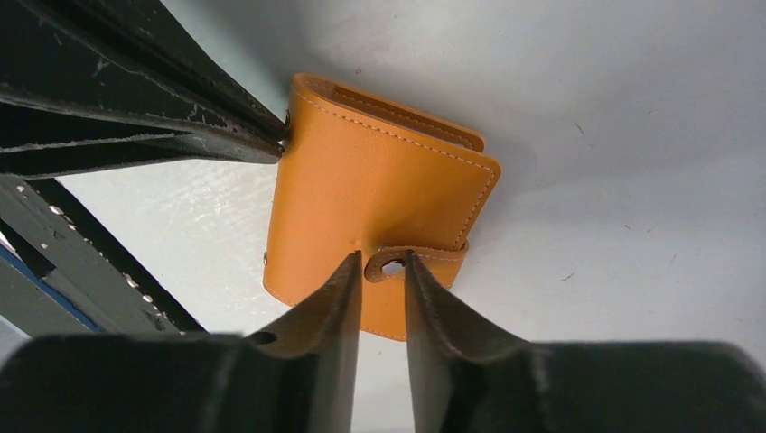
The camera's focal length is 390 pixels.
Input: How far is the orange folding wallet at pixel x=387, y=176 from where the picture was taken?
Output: Approx. 5.4 in
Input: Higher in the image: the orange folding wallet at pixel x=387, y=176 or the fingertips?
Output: The orange folding wallet at pixel x=387, y=176
